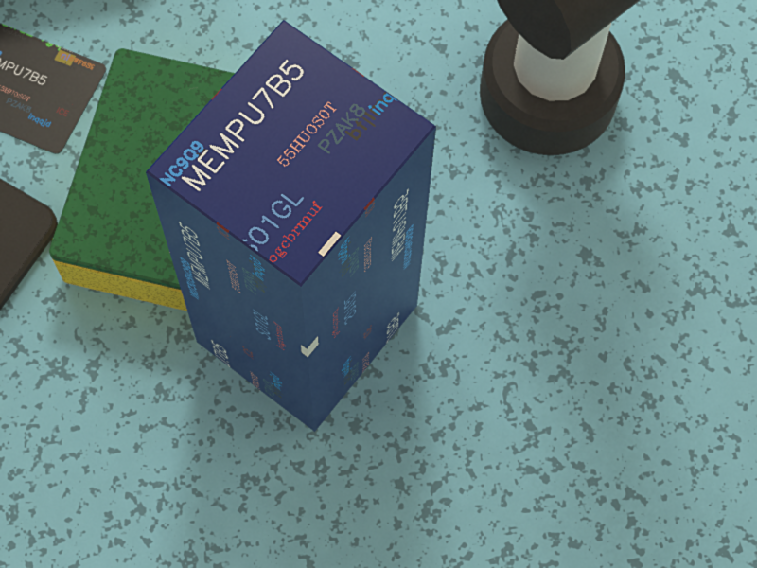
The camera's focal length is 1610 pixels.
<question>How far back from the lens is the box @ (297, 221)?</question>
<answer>57.0 centimeters.</answer>
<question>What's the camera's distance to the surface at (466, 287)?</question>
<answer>77.3 centimeters.</answer>
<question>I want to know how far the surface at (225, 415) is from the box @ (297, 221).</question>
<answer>20.3 centimeters.</answer>
